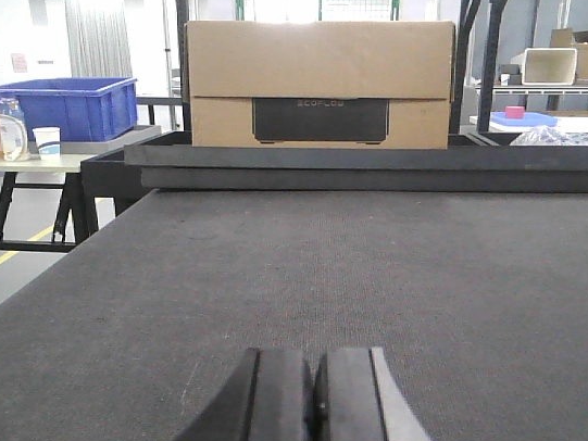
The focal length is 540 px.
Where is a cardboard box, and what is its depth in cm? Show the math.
Pixel: (318, 82)
Endpoints: (189, 84), (450, 85)
Span in the image = sqrt((450 - 189)**2 + (85 - 84)**2) = 261 px
Actual span ~ 46.7 cm
Depth = focal length * actual span / span in the image = 540 * 46.7 / 261 = 96.6 cm
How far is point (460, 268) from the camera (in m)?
0.607
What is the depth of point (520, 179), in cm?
99.8
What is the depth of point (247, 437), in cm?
8.5
